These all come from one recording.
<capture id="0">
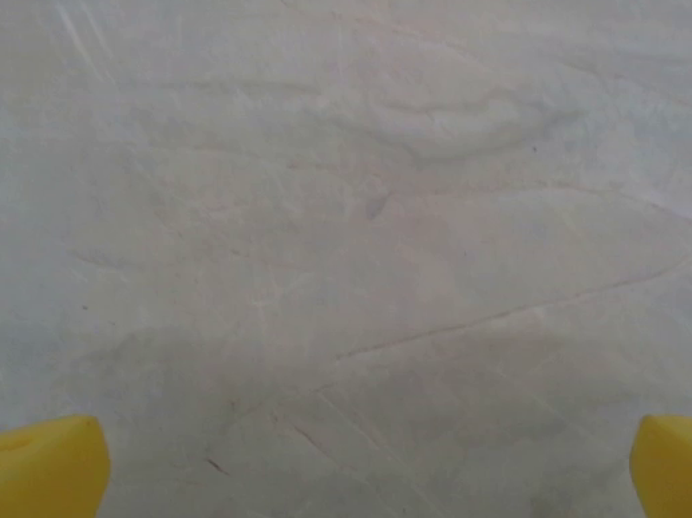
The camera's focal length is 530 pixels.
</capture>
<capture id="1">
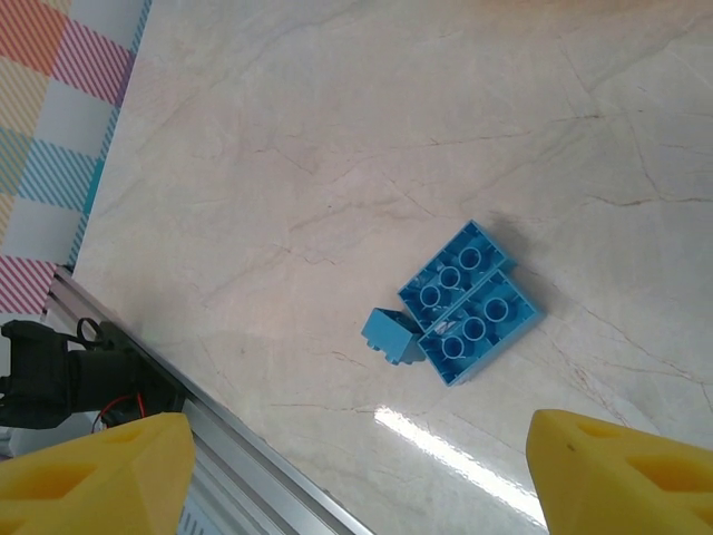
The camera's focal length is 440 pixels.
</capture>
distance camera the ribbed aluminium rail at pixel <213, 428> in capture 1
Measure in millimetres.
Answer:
391
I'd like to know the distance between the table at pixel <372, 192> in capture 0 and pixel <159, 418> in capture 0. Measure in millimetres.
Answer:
93
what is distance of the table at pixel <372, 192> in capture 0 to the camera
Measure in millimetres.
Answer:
174
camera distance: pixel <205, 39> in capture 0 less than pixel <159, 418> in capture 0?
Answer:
no
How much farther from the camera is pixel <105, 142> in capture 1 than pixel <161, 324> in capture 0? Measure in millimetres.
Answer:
525
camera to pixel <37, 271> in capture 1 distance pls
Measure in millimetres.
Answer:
660
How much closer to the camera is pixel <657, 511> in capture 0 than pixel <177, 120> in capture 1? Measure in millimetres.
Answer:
434
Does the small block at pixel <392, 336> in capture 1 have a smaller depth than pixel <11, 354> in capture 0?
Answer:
no
